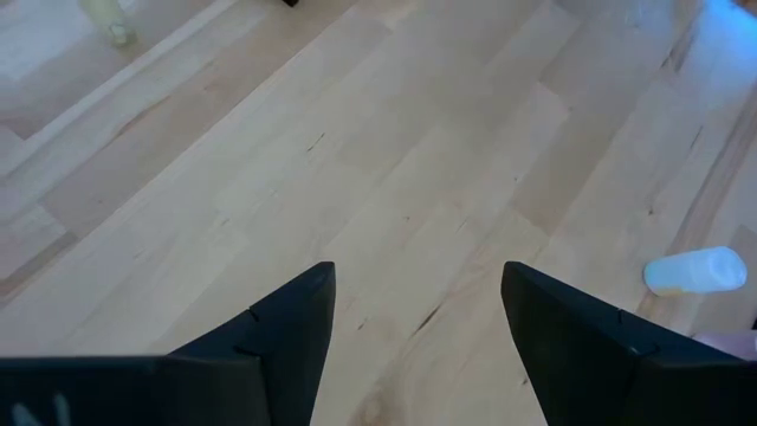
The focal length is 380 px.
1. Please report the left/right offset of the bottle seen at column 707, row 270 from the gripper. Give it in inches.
Right 9.0 in
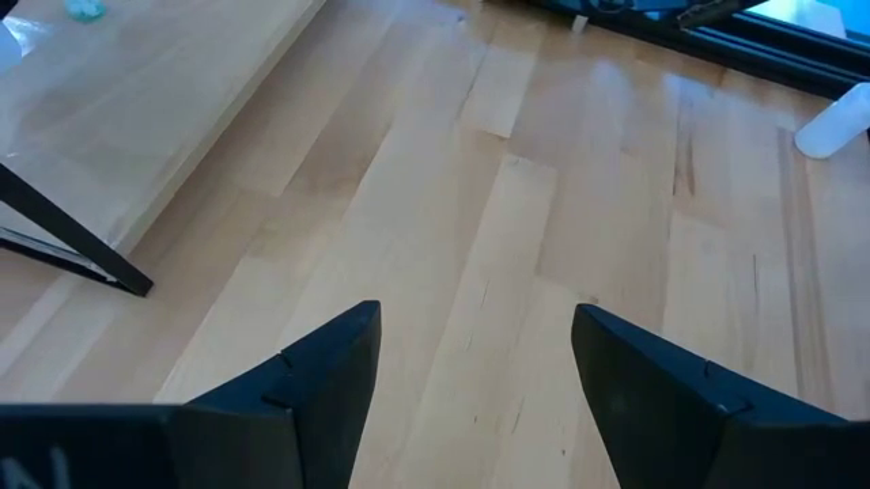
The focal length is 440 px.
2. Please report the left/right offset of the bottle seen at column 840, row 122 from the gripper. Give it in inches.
Right 12.8 in
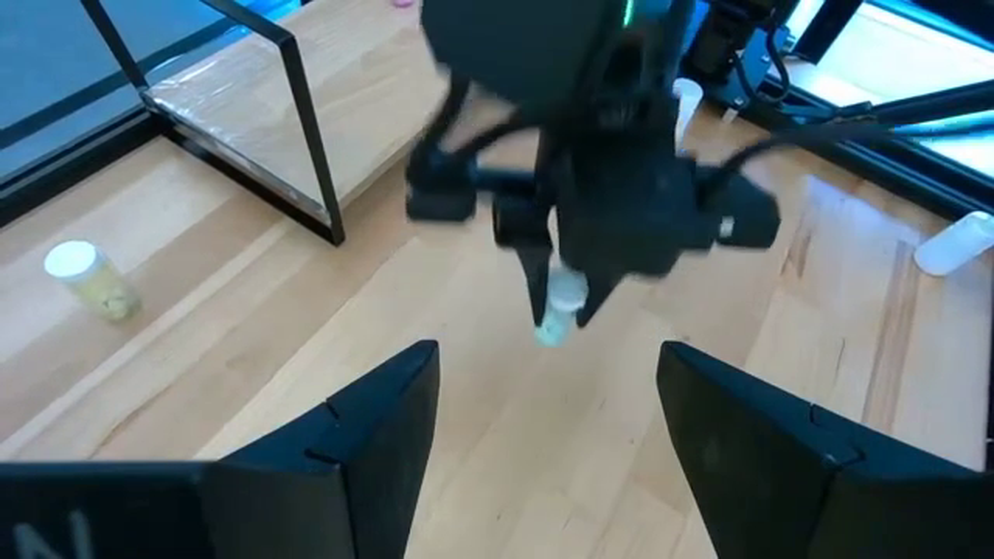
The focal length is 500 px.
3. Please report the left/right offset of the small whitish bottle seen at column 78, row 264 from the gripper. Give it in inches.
Left 10.4 in
